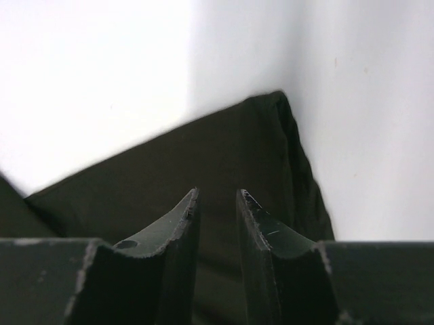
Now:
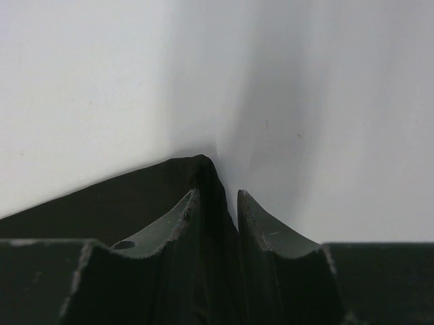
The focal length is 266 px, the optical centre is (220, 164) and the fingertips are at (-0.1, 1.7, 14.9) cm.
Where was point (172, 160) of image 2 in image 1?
[251, 97]
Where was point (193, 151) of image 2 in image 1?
[272, 85]
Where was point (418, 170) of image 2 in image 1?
out of view
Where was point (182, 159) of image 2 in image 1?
[261, 95]
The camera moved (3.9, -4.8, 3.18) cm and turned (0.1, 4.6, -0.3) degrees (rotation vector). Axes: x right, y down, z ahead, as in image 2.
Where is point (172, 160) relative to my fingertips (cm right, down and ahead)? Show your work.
In image 1: (251, 97)
Lens distortion: small
Without the rotation = (251, 97) rotated by (-0.1, -4.6, 0.3) degrees = (230, 98)
Shift in y = 98 − 160 = -62 px
Pixels from centre = 98 − 164 = -66 px
Depth = (focal length × move down − pixels from centre × move ahead) ÷ shift = (266 × (-4.8) − (-66) × 3.18) ÷ (-62) = (-1276.8 − (-209.88)) ÷ (-62) = -1066.92 ÷ (-62) = 17.2 cm
Right of the camera = (x − centre x) × depth ÷ focal length = (172 − 220) × 17.2 ÷ 266 = -3.1 cm
Down from the camera = (y − centre y) × depth ÷ focal length = (160 − 164) × 17.2 ÷ 266 = -0.3 cm
From the fingertips = (right, down, depth) − fingertips = (-3.1, -0.3, 17.2) − (-0.1, 1.7, 14.9) = (-3.0, -2.0, 2.3) cm
Would closing now pinch that exact spot? no
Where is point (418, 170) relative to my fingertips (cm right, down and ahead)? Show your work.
In image 1: out of view, so can't triangulate
Depth ≈ 14.4 cm
Right of the camera ≈ 10.9 cm
Down from the camera ≈ 0.4 cm
From the fingertips = (right, down, depth) − fingertips = (10.9, 0.4, 14.4) − (-0.1, 1.7, 14.9) = (11.0, -1.3, -0.5) cm
Would closing now pinch that exact spot? no
